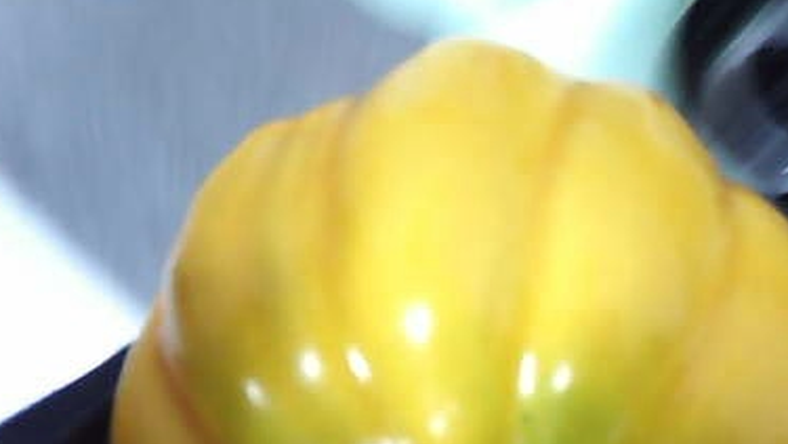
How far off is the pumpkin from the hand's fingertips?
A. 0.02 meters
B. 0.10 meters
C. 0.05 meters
C. 0.05 meters
